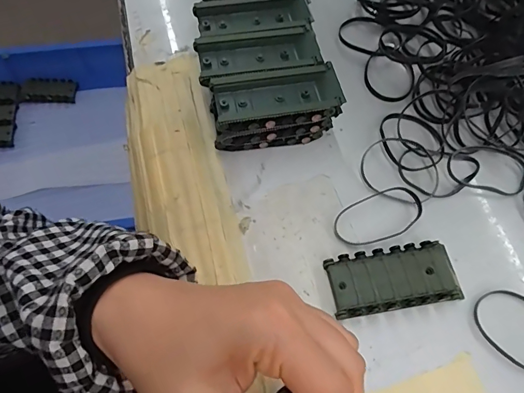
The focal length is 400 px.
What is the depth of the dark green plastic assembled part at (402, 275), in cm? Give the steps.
Endpoints: (330, 289), (452, 268)
Actual size ≈ 9.0 cm
Apparent size = √((452 - 330)² + (289 - 268)²) = 124 px
Distance = focal length × actual size / apparent size = 400 × 9.0 / 124 = 29.0 cm
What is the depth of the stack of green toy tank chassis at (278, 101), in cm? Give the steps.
Endpoints: (214, 117), (345, 98)
Actual size ≈ 11.0 cm
Apparent size = √((345 - 214)² + (117 - 98)²) = 132 px
Distance = focal length × actual size / apparent size = 400 × 11.0 / 132 = 33.3 cm
